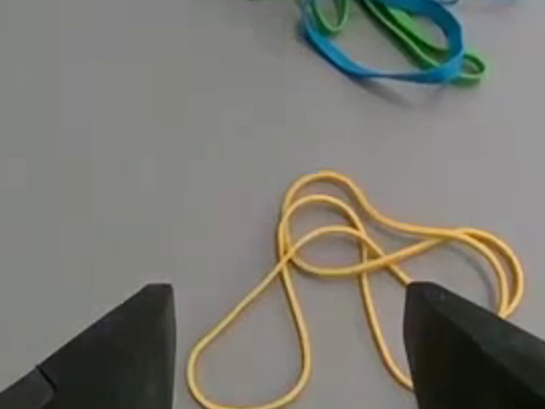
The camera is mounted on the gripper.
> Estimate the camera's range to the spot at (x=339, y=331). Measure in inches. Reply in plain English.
Depth: 8.5 inches.
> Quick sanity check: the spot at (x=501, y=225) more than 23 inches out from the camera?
nope
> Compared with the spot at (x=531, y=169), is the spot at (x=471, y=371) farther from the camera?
nope
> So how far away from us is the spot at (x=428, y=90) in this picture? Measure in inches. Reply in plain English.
Its depth is about 10.1 inches.
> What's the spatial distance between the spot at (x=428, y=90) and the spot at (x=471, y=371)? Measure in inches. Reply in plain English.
7.4 inches or so.
